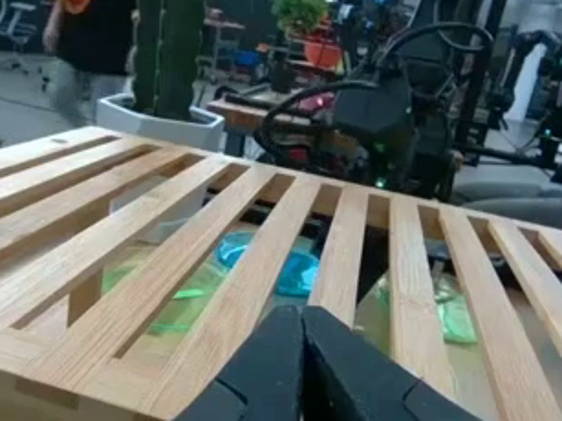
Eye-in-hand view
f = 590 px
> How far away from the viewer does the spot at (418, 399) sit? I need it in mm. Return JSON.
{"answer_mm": 70}
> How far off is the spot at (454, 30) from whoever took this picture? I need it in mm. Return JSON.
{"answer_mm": 592}
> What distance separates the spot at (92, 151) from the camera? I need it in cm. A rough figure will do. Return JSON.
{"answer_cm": 34}
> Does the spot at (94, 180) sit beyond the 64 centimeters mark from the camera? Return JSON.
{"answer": false}
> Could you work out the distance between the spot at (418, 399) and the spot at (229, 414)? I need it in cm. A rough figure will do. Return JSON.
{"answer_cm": 2}
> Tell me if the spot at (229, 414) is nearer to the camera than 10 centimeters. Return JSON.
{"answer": true}
